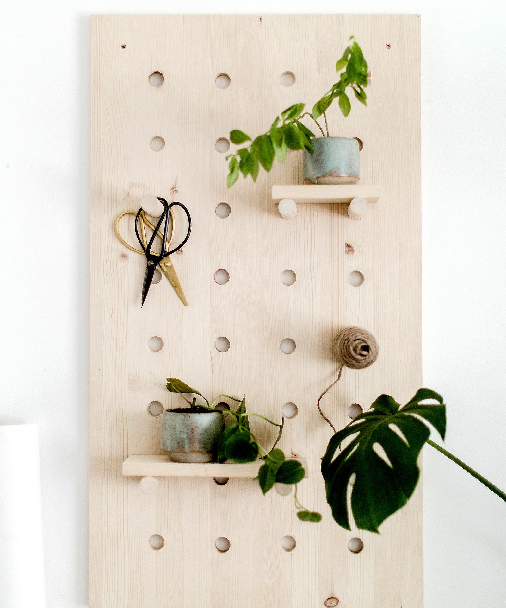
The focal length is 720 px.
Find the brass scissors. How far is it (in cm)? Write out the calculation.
Location: (166, 259)
Endpoints: (129, 210), (187, 304)
Apparent span = √((187 − 129)² + (304 − 210)²) = 110 px
Real span ≈ 19.7 cm
Distance = focal length × real span ÷ apparent span = 720 × 19.7 ÷ 110 = 128.9 cm
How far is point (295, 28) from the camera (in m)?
1.28
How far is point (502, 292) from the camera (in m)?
1.31
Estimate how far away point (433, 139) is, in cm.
131.0
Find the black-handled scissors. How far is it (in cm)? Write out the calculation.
Location: (163, 252)
Endpoints: (141, 304), (172, 202)
Apparent span = √((172 − 141)² + (304 − 202)²) = 107 px
Real span ≈ 18.7 cm
Distance = focal length × real span ÷ apparent span = 720 × 18.7 ÷ 107 = 125.8 cm
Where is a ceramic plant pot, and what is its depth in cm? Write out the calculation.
Location: (191, 434)
Endpoints: (161, 435), (222, 432)
Apparent span = √((222 − 161)² + (435 − 432)²) = 61 px
Real span ≈ 10.0 cm
Distance = focal length × real span ÷ apparent span = 720 × 10.0 ÷ 61 = 118.0 cm
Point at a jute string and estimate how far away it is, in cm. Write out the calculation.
Location: (352, 355)
Endpoints: (322, 416), (364, 329)
Apparent span = √((364 − 322)² + (416 − 329)²) = 97 px
Real span ≈ 16.0 cm
Distance = focal length × real span ÷ apparent span = 720 × 16.0 ÷ 97 = 118.8 cm
